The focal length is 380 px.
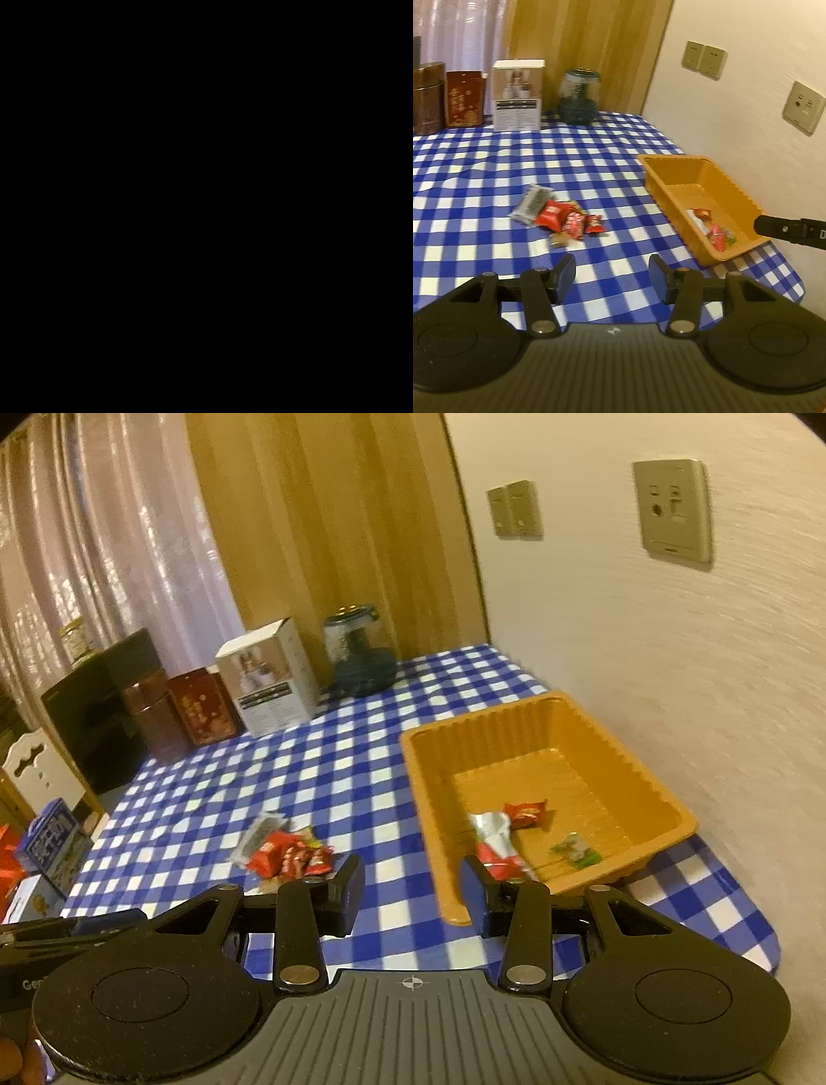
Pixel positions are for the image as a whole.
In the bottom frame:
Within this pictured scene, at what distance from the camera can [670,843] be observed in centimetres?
23.8

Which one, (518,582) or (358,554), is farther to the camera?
(358,554)

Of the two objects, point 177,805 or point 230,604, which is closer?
point 177,805

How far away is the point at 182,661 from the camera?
1.499 metres

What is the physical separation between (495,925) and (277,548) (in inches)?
31.08

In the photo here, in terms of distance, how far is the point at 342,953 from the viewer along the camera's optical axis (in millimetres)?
309

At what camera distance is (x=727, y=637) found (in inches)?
8.32

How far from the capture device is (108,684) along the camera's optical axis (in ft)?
2.526

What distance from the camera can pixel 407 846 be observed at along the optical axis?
400 millimetres

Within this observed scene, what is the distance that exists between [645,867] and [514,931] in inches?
11.90

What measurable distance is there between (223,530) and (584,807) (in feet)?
2.614

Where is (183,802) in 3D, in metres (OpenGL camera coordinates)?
(-0.395, -0.055, -0.587)

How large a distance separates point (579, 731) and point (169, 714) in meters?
0.758

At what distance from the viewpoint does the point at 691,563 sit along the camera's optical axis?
21.7 centimetres

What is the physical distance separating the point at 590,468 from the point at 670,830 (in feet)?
1.180

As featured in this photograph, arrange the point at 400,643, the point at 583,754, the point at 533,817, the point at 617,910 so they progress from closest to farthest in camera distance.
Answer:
the point at 617,910 < the point at 533,817 < the point at 583,754 < the point at 400,643

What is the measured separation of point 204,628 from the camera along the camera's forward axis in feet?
4.753

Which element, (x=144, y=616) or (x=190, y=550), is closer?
(x=190, y=550)

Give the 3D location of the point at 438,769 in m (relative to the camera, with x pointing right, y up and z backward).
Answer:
(0.033, 0.003, -0.471)

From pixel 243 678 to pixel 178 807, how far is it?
0.260 metres

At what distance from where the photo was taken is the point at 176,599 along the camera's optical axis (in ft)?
4.387

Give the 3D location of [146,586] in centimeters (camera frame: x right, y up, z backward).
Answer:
(-117.8, 82.3, -127.5)

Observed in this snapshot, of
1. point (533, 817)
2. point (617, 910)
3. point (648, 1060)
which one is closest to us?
point (648, 1060)
